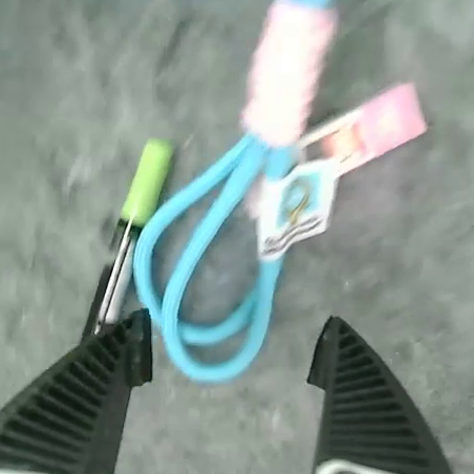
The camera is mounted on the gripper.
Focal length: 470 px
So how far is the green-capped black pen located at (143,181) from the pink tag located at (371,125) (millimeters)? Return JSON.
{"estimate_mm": 75}
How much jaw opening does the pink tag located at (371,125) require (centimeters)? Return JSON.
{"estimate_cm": 1.7}
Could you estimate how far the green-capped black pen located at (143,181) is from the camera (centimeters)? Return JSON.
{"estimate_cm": 15.1}
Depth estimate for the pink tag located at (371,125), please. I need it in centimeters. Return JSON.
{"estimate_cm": 15.2}
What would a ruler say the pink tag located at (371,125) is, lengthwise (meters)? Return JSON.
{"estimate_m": 0.032}
